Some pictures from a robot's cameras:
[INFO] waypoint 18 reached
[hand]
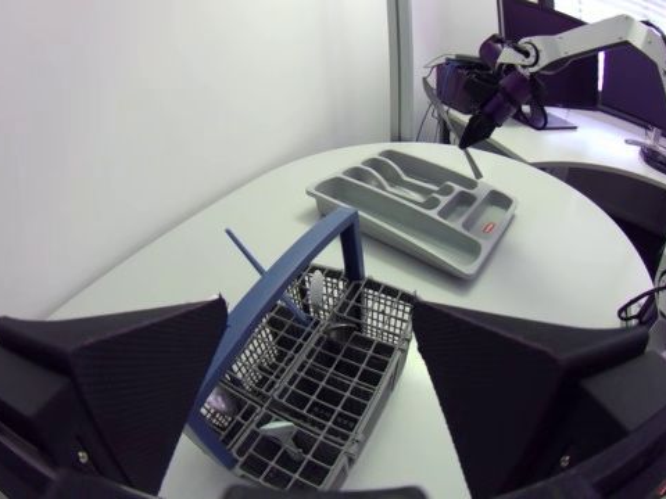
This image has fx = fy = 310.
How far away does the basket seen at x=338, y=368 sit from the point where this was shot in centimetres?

Estimated at 25.4 centimetres.

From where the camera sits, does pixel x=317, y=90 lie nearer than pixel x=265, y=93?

No

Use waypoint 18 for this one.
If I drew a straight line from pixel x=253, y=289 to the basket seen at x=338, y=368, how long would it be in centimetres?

It's about 11.6 centimetres.

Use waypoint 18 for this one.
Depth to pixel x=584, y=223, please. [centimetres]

Around 54.7 centimetres.

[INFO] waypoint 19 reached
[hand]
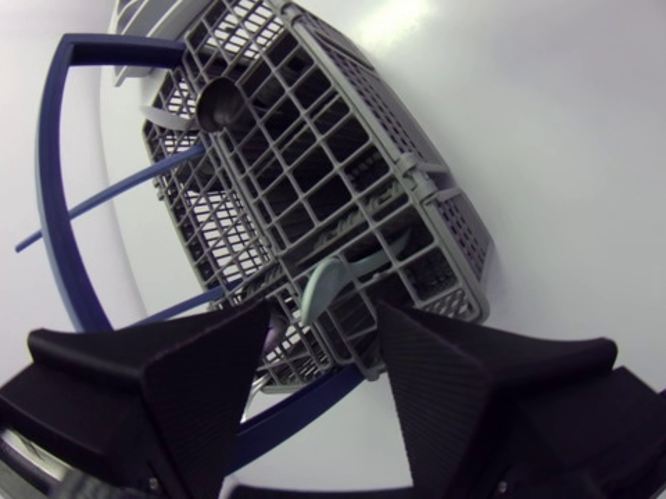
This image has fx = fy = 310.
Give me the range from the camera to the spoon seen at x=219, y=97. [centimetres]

About 14.0 centimetres from the camera.

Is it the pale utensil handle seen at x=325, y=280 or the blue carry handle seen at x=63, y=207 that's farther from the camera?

My answer is the pale utensil handle.

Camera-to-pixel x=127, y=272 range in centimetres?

Depth: 53.6 centimetres.

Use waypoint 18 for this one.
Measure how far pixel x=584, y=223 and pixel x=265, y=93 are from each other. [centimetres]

I get 85.9 centimetres.

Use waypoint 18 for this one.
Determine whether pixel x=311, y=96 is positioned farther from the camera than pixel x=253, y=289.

Yes

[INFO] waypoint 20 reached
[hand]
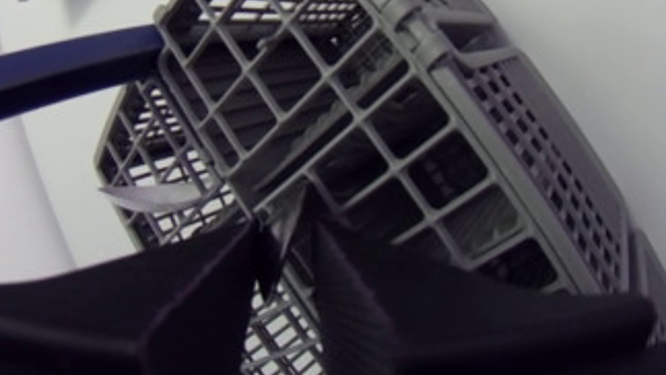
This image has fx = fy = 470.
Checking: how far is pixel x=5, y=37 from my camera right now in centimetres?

It's 51.1 centimetres away.

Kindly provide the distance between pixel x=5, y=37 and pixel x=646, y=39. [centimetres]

70.3 centimetres

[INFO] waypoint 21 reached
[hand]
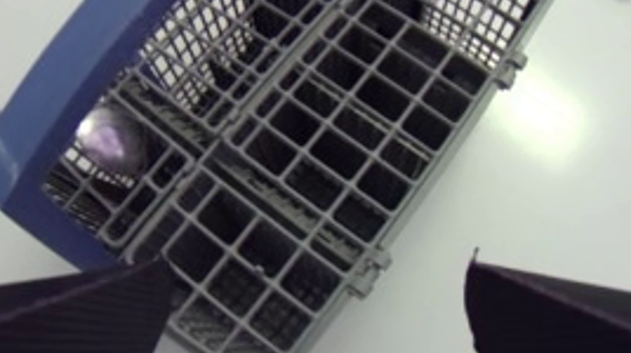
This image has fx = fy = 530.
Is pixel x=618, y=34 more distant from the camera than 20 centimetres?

Yes

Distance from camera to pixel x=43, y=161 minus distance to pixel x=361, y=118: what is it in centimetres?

Close to -9.6 centimetres.

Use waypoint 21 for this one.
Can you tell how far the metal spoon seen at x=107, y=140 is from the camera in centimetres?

Somewhere near 17.9 centimetres.

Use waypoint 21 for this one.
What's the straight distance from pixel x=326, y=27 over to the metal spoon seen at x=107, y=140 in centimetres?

About 9.8 centimetres, straight-line.

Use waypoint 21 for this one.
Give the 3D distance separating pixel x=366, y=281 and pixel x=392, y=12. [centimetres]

Best guess: 11.0 centimetres.

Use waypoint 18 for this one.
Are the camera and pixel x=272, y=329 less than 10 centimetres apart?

No

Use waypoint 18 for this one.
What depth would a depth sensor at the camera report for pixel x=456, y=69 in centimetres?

It's about 110.9 centimetres away.

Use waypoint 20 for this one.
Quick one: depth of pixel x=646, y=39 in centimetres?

It's 15.9 centimetres away.

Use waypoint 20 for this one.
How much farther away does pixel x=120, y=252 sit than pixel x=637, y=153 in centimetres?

Pixel x=120, y=252 is farther by 26.7 centimetres.

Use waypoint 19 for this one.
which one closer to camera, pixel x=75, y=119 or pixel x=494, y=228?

pixel x=494, y=228

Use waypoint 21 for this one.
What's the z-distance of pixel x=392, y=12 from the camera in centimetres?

Its depth is about 21.5 centimetres.

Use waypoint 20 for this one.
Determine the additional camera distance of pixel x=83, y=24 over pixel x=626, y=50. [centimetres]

My estimate is 21.2 centimetres.

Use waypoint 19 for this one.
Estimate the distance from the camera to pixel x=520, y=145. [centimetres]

Close to 17.9 centimetres.

